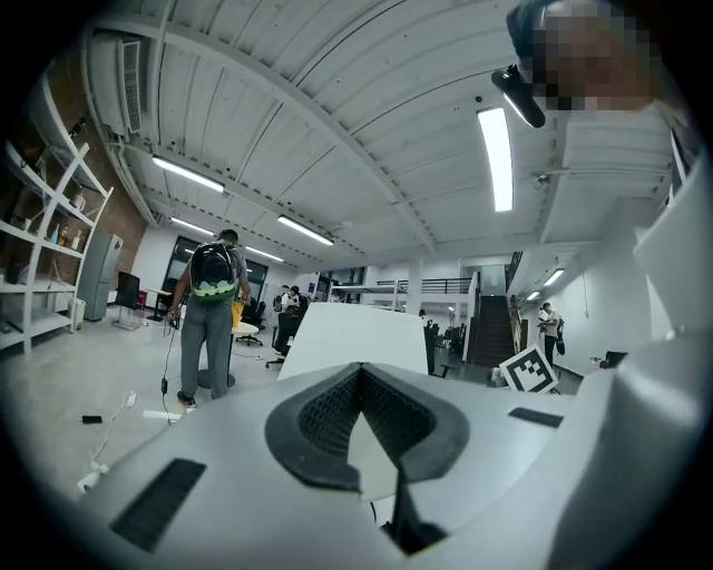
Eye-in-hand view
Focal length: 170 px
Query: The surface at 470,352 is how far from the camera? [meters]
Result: 3.69 meters
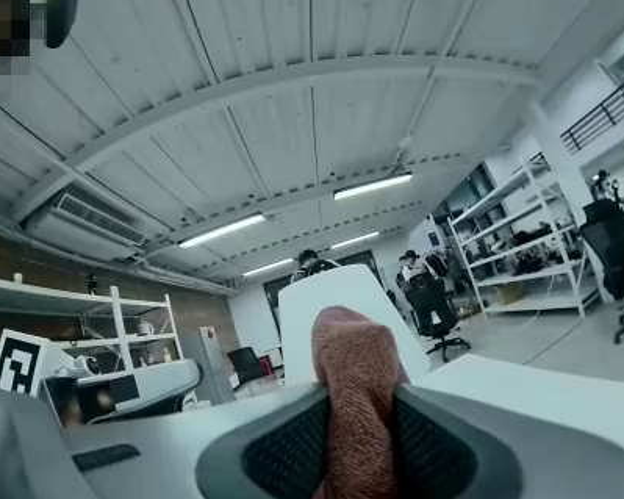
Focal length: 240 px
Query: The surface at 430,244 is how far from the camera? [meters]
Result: 5.00 meters
